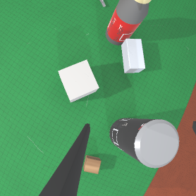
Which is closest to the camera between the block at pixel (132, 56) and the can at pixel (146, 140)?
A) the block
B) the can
B
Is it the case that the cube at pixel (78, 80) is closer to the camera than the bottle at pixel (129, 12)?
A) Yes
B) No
B
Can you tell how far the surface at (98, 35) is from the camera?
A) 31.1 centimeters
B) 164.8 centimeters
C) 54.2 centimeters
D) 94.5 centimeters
A
